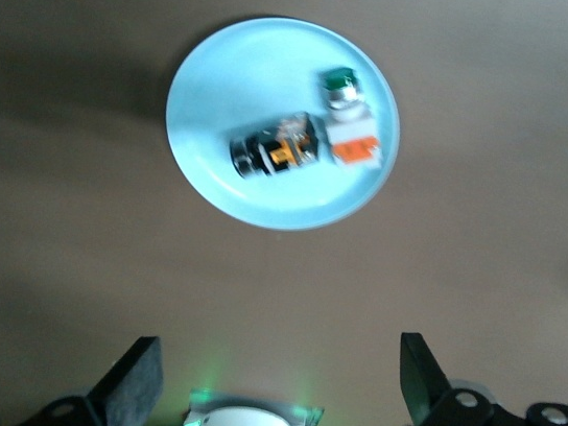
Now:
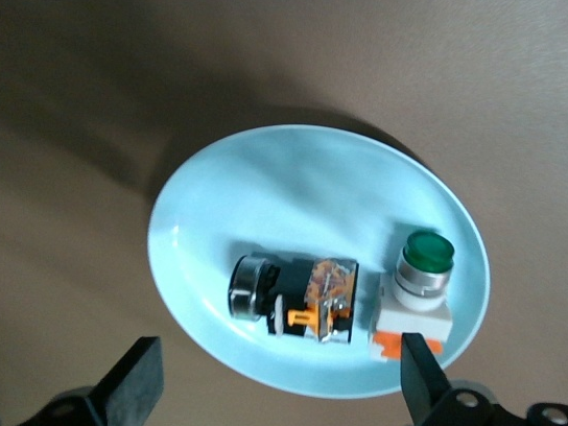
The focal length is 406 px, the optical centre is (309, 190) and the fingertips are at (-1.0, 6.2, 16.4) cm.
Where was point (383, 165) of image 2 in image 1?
[282, 34]
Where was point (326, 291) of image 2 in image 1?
[288, 131]
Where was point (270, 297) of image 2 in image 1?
[257, 152]
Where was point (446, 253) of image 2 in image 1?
[349, 73]
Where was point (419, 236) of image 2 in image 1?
[332, 73]
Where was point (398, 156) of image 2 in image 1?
[284, 22]
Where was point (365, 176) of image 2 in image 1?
[279, 49]
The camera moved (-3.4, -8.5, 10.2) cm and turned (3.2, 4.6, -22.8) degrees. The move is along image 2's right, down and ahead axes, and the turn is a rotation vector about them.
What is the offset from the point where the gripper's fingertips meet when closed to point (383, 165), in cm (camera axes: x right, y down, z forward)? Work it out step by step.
Match in image 1: (282, 34)
Lens distortion: small
Corrected for the turn = (282, 34) rotated by (-3.2, -4.6, 22.8) degrees = (308, 54)
Parallax in y = 54 - 165 = -111 px
Pixels from centre = 54 - 190 = -136 px
Depth = (focal length · move down - pixels from centre · move ahead) / parallax = (406 · (-8.5) - (-136) · 10.2) / (-111) = (-3451 - (-1387.2)) / (-111) = -2063.8 / (-111) = 18.6 cm
Right of the camera = (x - centre x) · depth / focal length = (383 - 309) · 18.6 / 406 = 3.4 cm
Down from the camera = (y - centre y) · depth / focal length = (165 - 190) · 18.6 / 406 = -1.1 cm
From the fingertips = (right, down, depth) - fingertips = (3.4, -1.1, 18.6) - (-1.0, 6.2, 16.4) = (4.4, -7.3, 2.2) cm
Would closing now pinch that exact spot? no
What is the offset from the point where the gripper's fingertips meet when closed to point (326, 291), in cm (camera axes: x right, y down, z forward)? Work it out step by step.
Match in image 1: (288, 131)
Lens distortion: small
Corrected for the turn = (288, 131) rotated by (-3.2, -4.6, 22.8) degrees = (276, 143)
Parallax in y = 143 - 291 = -148 px
Pixels from centre = 143 - 190 = -47 px
Depth = (focal length · move down - pixels from centre · move ahead) / parallax = (406 · (-8.5) - (-47) · 10.2) / (-148) = (-3451 - (-479.4)) / (-148) = -2971.6 / (-148) = 20.1 cm
Right of the camera = (x - centre x) · depth / focal length = (326 - 309) · 20.1 / 406 = 0.8 cm
Down from the camera = (y - centre y) · depth / focal length = (291 - 190) · 20.1 / 406 = 5.0 cm
From the fingertips = (right, down, depth) - fingertips = (0.8, 5.0, 20.1) - (-1.0, 6.2, 16.4) = (1.8, -1.2, 3.7) cm
Would closing now pinch that exact spot? no
